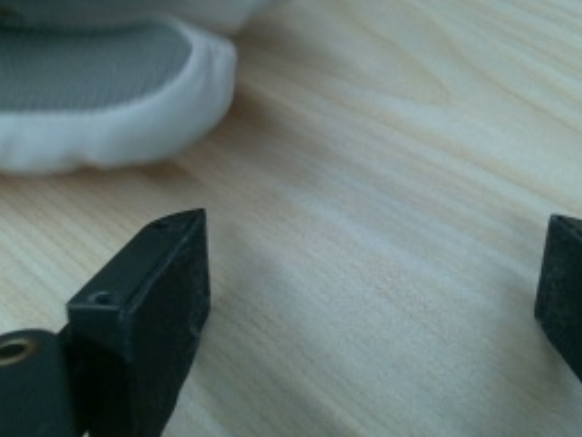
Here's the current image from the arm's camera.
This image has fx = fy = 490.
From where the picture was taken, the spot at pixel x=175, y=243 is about 7.7 cm away.
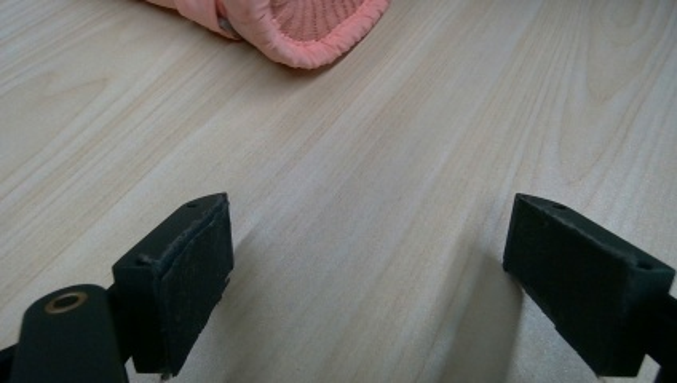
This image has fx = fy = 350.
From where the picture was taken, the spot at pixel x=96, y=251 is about 10.6 cm away.
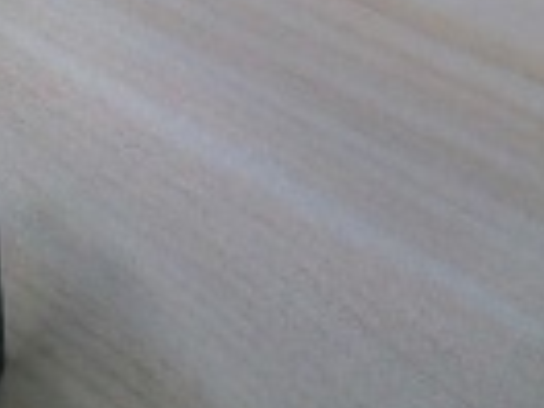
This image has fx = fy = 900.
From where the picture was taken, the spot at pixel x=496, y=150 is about 11.7 cm away.
